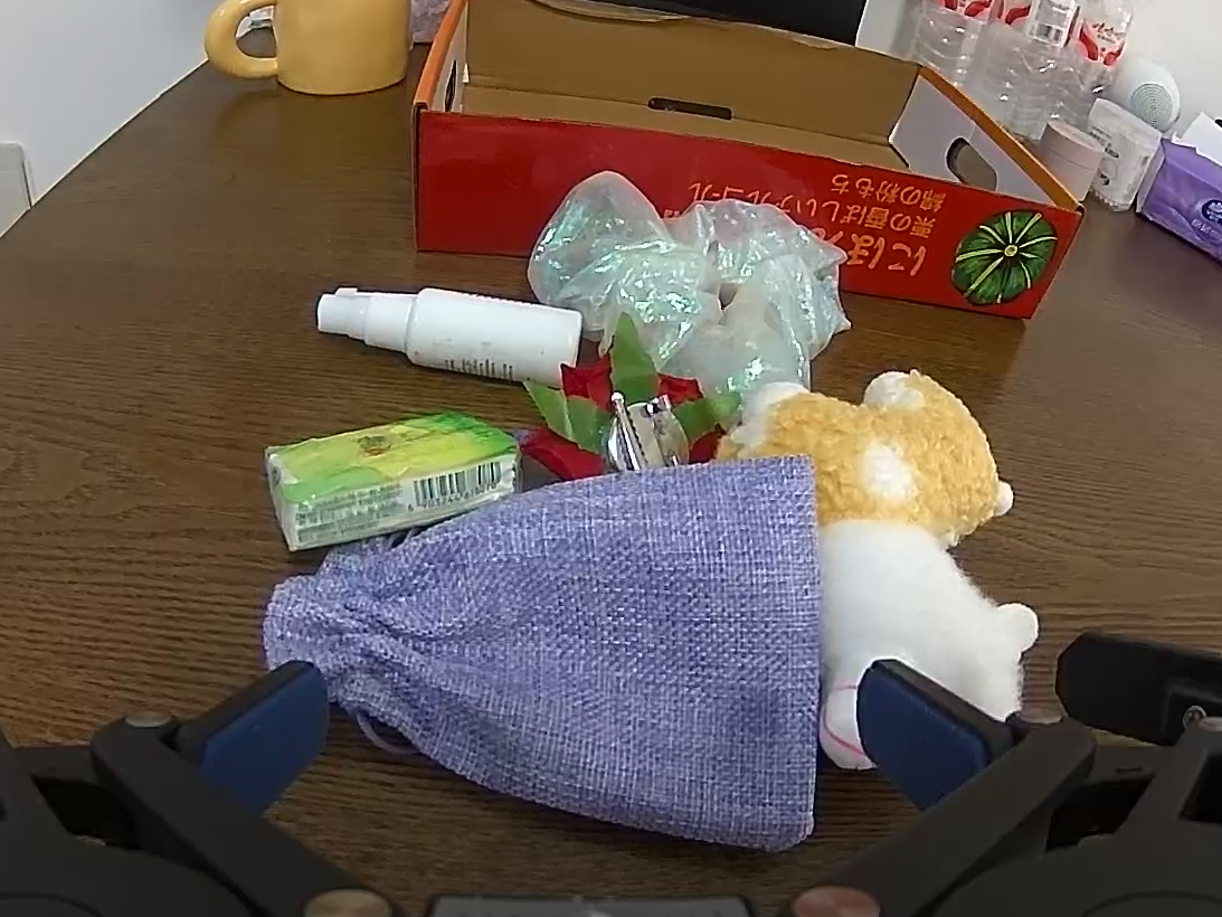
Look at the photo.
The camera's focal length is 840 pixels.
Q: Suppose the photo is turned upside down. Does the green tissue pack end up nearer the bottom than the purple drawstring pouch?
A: yes
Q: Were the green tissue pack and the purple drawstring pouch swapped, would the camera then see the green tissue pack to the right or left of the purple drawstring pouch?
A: right
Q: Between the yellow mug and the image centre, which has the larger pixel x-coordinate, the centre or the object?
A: the centre
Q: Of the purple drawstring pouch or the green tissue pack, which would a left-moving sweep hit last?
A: the green tissue pack
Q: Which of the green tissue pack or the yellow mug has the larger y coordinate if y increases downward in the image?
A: the green tissue pack
